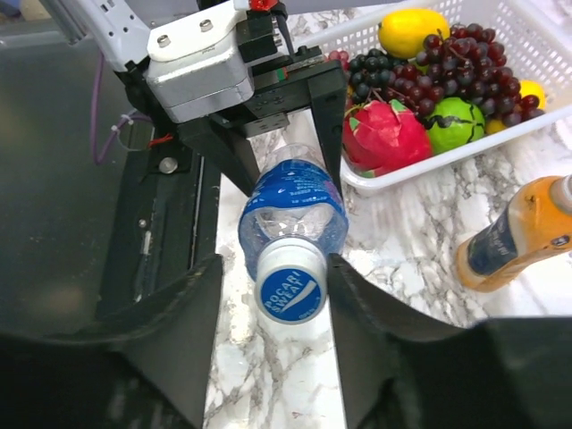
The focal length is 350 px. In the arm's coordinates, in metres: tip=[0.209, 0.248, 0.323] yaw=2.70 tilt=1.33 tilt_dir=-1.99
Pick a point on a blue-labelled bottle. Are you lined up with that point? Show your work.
Blue-labelled bottle: pixel (292, 223)
Spot straight below the gripper: (274, 262)
Error right in the picture ≈ 0.008 m
Error up in the picture ≈ 0.021 m
Picture right, in the arm's axes = (cos(yaw), sin(yaw)) = (cos(2.70), sin(2.70)) = (-0.904, 0.427)
Picture up, in the arm's axes = (-sin(yaw), cos(yaw)) = (-0.427, -0.904)
Move = error right * picture right + error up * picture up = 0.008 * (-0.904, 0.427) + 0.021 * (-0.427, -0.904) = (-0.016, -0.016) m
Goal = tip + move = (0.209, 0.248) + (-0.016, -0.016) = (0.193, 0.232) m
Length of the move = sqrt((-0.016)^2 + (-0.016)^2) = 0.023 m
Lined up (within 0.02 m)? 0.023 >= 0.02, so no
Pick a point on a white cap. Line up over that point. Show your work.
White cap: pixel (290, 292)
Spot straight below the gripper: (274, 262)
Error right in the picture ≈ 0.007 m
Error up in the picture ≈ -0.013 m
Picture right, in the arm's axes = (cos(yaw), sin(yaw)) = (cos(2.70), sin(2.70)) = (-0.904, 0.427)
Picture up, in the arm's axes = (-sin(yaw), cos(yaw)) = (-0.427, -0.904)
Move = error right * picture right + error up * picture up = 0.007 * (-0.904, 0.427) + (-0.013) * (-0.427, -0.904) = (-0.001, 0.015) m
Goal = tip + move = (0.209, 0.248) + (-0.001, 0.015) = (0.208, 0.263) m
Length of the move = sqrt((-0.001)^2 + 0.015^2) = 0.015 m
Already lined up (within 0.02 m)? 0.015 < 0.02, so yes
